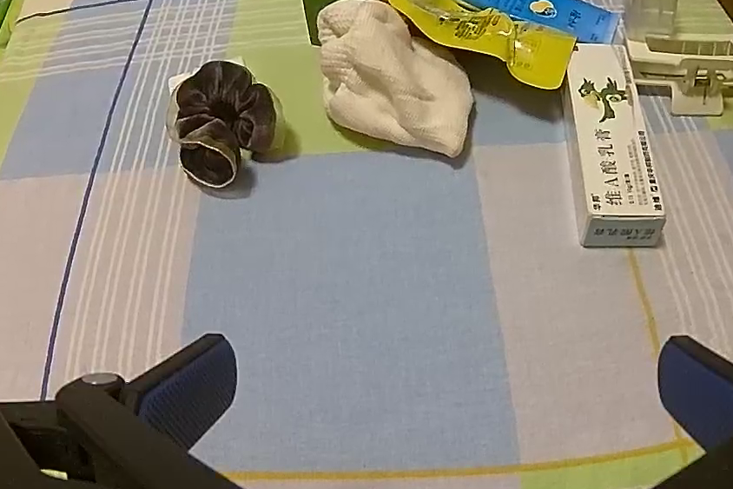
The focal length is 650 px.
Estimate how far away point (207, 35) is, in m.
0.403
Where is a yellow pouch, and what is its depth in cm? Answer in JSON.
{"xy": [488, 37], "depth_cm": 35.5}
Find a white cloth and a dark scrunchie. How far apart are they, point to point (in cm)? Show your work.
White cloth: at (392, 88), depth ≈ 31.9 cm
Dark scrunchie: at (221, 122), depth ≈ 30.9 cm
Offset across the image ≈ 8.7 cm
Depth offset = 31.9 − 30.9 = 1.0 cm
Straight-line distance = √(offset across the image² + depth offset²) = √(8.7² + 1.0²) = 8.8 cm
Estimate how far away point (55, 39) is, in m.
0.404
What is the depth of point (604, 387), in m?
0.263
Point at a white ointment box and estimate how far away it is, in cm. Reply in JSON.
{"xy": [618, 148], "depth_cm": 31.1}
